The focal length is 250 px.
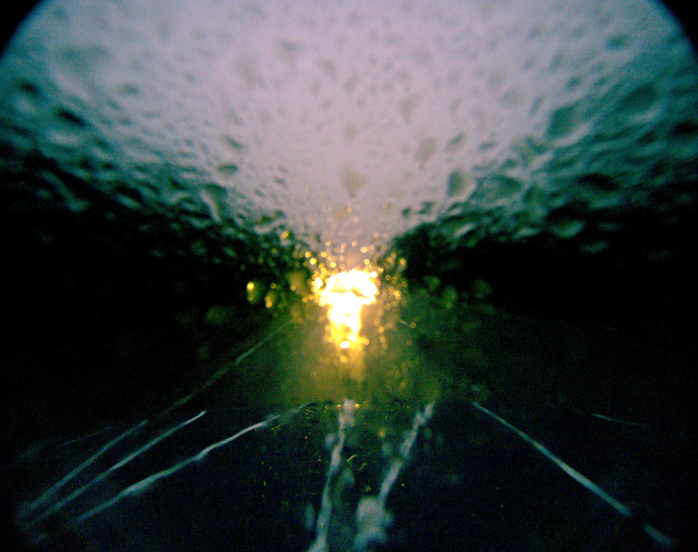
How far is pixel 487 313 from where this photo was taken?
10352 mm

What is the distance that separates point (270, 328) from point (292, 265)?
22730 mm

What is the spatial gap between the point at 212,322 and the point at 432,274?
26.4 m

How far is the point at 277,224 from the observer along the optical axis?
55.1 metres

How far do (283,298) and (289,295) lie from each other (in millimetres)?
906

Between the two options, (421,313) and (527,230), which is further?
(527,230)

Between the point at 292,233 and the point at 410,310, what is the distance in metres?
62.5

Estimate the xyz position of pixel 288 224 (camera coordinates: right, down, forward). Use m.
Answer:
(-17.26, -15.16, 68.68)

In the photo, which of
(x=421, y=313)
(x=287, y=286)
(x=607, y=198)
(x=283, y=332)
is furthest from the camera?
(x=287, y=286)

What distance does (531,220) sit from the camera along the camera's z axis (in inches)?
551

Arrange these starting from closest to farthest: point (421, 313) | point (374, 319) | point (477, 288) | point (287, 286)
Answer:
point (374, 319) < point (421, 313) < point (477, 288) < point (287, 286)

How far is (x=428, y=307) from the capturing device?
12.4 m

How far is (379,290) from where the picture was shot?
28.2m

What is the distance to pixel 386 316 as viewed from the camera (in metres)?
10.1

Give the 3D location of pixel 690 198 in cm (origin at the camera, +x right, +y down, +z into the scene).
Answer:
(1181, -278, 852)

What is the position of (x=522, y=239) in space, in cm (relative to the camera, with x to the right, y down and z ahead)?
(1055, -242, 1501)

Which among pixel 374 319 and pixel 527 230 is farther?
pixel 527 230

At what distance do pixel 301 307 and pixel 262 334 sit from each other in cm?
619

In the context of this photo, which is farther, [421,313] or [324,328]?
[421,313]

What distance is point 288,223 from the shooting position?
2705 inches

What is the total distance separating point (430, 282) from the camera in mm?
30170

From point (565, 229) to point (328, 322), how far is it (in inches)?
500
